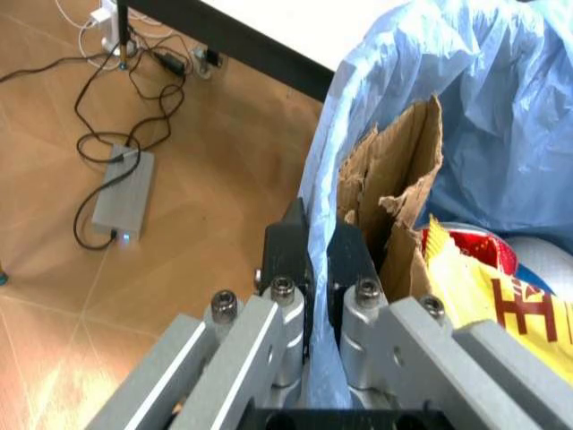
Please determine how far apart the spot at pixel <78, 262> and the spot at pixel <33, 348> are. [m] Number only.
0.198
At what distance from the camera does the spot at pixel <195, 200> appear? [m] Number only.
1.095
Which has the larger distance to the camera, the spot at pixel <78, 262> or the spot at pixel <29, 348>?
spot at pixel <78, 262>
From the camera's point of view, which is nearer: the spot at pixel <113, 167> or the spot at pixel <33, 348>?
spot at pixel <33, 348>
